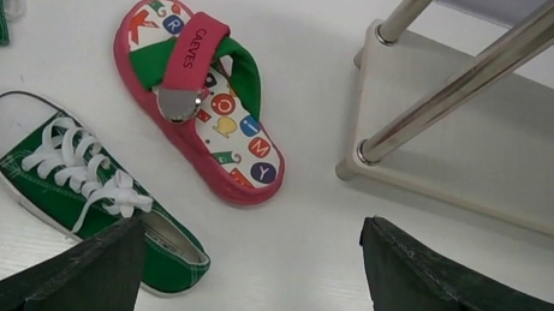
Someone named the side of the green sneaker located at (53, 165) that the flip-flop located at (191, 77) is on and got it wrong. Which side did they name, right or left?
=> left
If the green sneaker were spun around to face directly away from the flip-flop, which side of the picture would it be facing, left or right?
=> left
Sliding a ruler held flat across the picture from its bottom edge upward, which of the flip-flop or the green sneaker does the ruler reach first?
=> the green sneaker
